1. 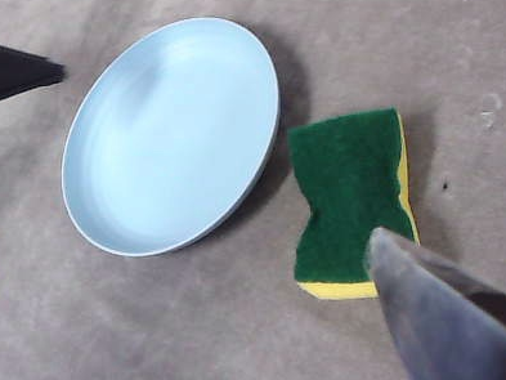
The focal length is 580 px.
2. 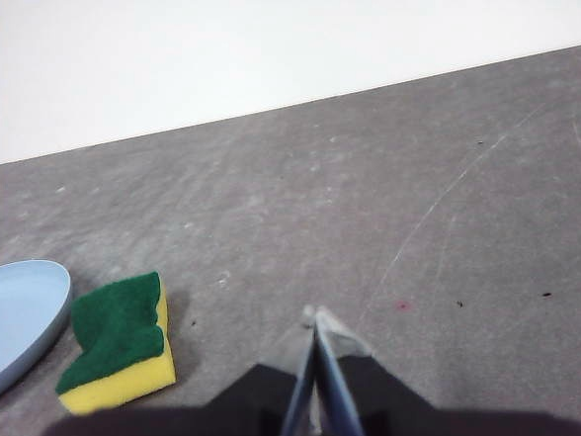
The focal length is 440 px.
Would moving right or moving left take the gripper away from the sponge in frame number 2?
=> right
